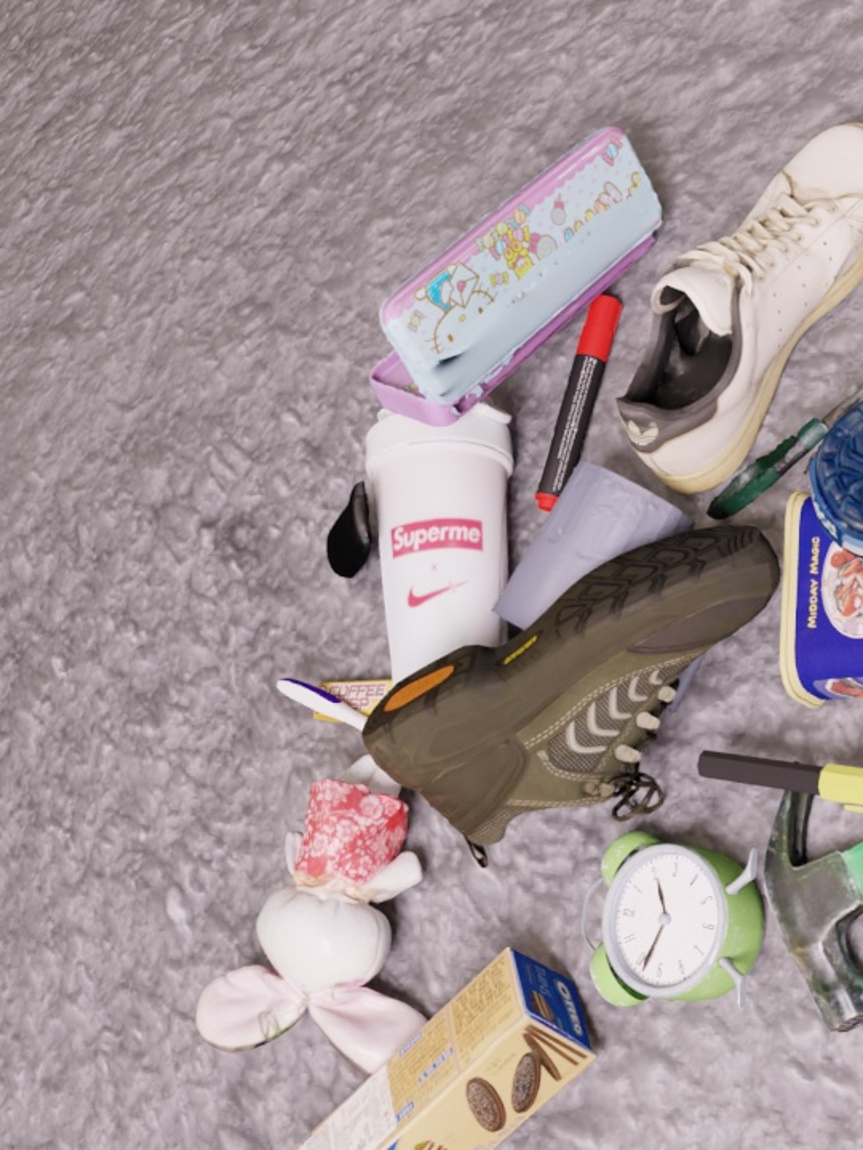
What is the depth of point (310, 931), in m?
0.853
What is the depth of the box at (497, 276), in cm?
90.5
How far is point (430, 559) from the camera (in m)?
0.877
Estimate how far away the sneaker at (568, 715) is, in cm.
77.8
